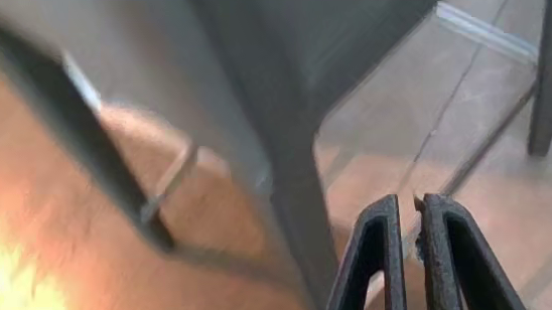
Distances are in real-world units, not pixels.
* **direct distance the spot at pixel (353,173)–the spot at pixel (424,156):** 108 millimeters.
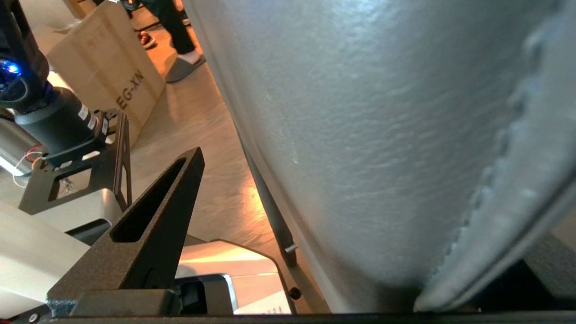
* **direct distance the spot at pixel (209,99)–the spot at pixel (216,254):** 1019 millimeters.
